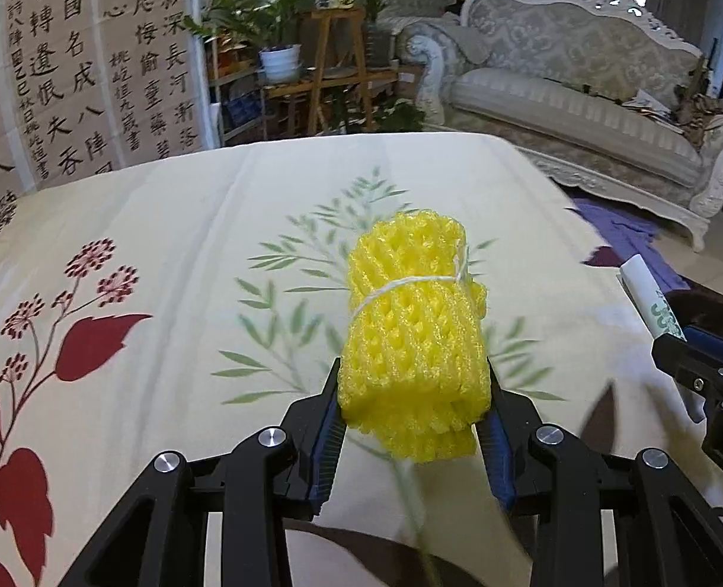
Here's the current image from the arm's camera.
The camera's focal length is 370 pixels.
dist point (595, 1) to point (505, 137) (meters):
1.268
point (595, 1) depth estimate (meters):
1.307
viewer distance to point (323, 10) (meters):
1.024
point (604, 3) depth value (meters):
1.285
